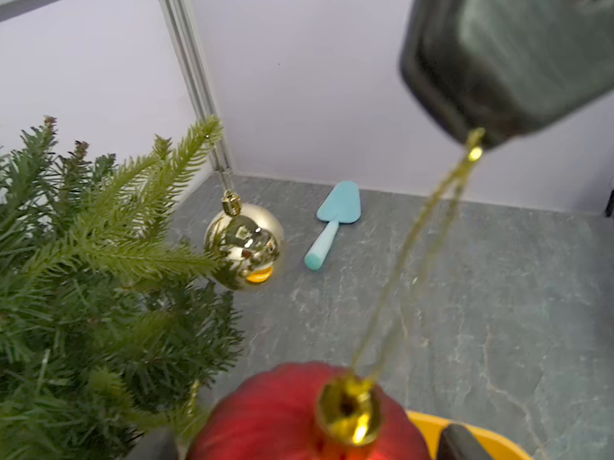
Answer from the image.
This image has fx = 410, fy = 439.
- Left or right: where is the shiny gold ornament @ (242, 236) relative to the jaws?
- Left.
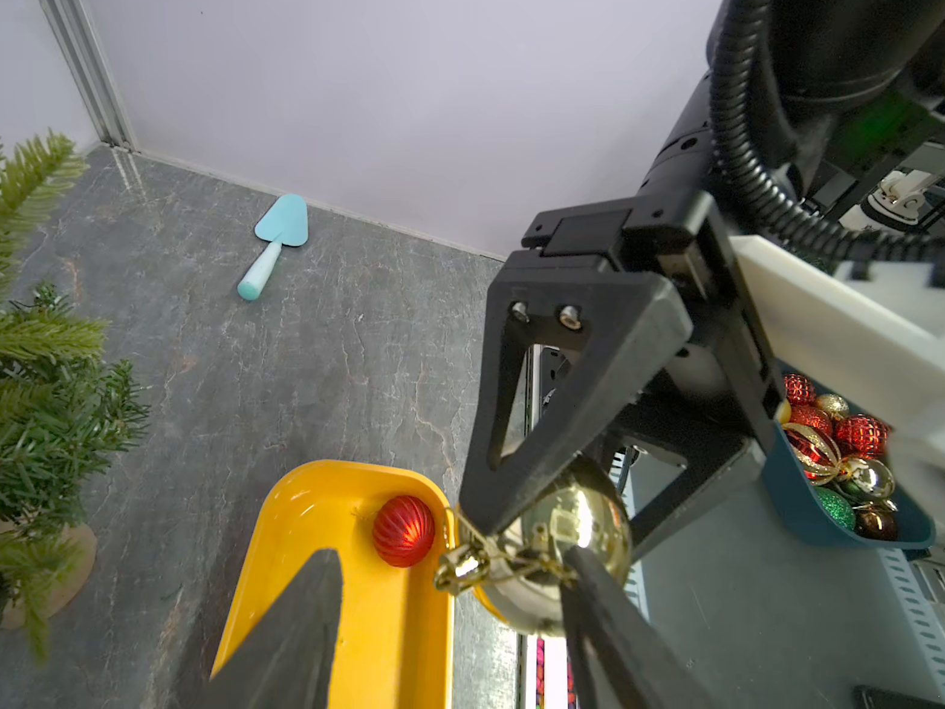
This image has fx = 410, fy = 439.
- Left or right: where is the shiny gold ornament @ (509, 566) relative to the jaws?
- Right.
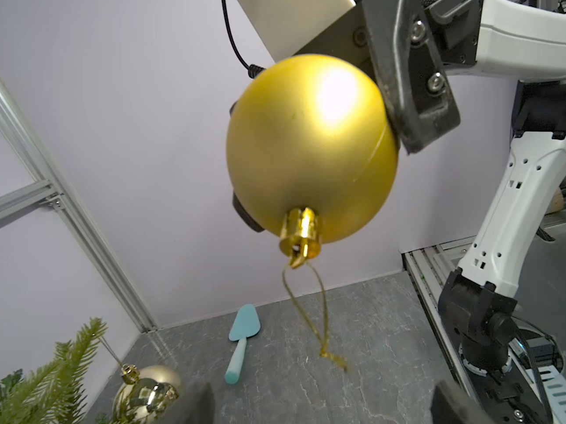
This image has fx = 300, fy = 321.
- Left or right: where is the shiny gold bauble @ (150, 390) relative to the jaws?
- Left.
